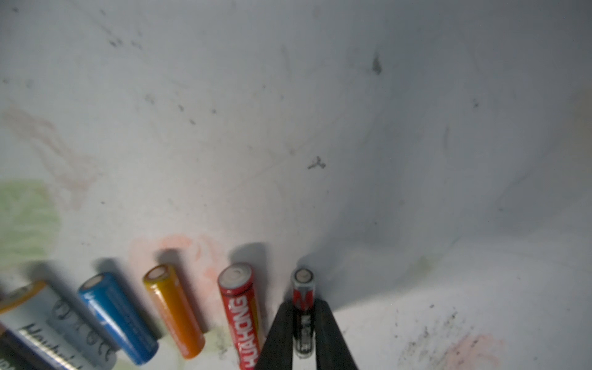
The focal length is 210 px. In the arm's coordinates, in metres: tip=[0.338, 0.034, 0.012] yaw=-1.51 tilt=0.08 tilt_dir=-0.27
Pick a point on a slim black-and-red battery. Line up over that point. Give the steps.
Slim black-and-red battery: at (302, 288)
Where the gripper would land: (298, 308)
Error right in the image ≈ 0.001 m
Error up in the image ≈ 0.019 m
Image right, in the arm's axes = (cos(yaw), sin(yaw)) = (cos(-1.51), sin(-1.51)) = (0.061, -0.998)
Image up, in the arm's axes = (-sin(yaw), cos(yaw)) = (0.998, 0.061)
Move = error right * image right + error up * image up = 0.001 * (0.061, -0.998) + 0.019 * (0.998, 0.061) = (0.019, 0.000) m
New position = tip + move = (0.338, 0.034) + (0.019, 0.000) = (0.357, 0.034) m
Length of the move = sqrt(0.019^2 + 0.000^2) = 0.019 m
Lined up already (within 0.02 m)? 0.019 < 0.02, so yes
